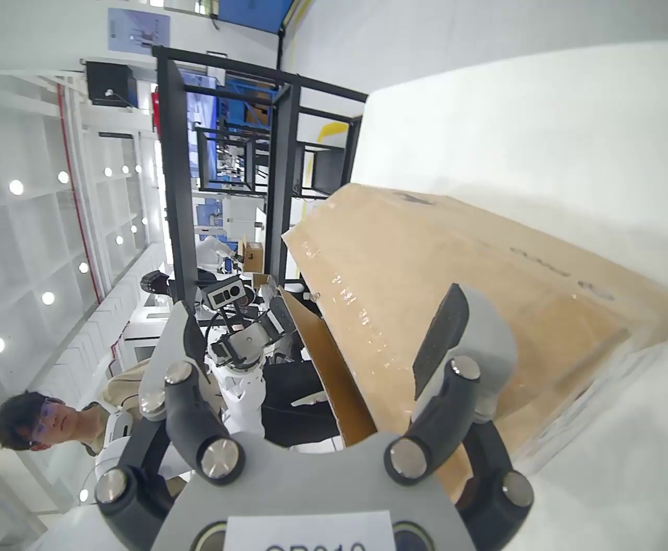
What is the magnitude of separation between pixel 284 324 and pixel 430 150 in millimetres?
370

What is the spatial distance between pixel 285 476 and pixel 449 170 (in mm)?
424

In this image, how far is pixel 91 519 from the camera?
1.145ft

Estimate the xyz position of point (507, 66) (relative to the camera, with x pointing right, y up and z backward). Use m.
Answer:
(0.215, 0.256, -0.285)

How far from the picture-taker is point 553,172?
0.822 feet

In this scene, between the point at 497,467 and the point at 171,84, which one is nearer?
the point at 497,467

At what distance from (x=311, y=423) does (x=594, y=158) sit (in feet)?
3.046

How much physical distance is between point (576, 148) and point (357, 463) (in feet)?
1.092

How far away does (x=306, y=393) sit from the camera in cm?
91.3

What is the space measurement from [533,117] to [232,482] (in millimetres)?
393

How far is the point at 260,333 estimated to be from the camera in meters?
0.389

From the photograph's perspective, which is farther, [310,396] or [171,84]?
[310,396]

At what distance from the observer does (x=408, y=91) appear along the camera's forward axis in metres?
0.456

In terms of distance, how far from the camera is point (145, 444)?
0.071 meters

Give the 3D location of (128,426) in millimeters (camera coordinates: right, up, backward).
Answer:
(-619, -461, -730)

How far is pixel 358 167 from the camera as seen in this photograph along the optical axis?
648mm

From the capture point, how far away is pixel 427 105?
0.412 m

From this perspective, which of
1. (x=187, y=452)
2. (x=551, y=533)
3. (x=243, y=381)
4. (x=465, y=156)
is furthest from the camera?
(x=243, y=381)

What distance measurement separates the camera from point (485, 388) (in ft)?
0.243

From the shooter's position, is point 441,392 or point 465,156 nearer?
point 441,392

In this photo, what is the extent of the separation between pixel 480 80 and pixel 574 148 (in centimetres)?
16.9

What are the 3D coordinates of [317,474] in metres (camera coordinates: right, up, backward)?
(-0.004, -0.049, -0.061)

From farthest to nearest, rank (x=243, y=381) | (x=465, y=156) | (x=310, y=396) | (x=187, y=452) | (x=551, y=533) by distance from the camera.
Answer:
(x=310, y=396) > (x=243, y=381) > (x=465, y=156) > (x=551, y=533) > (x=187, y=452)
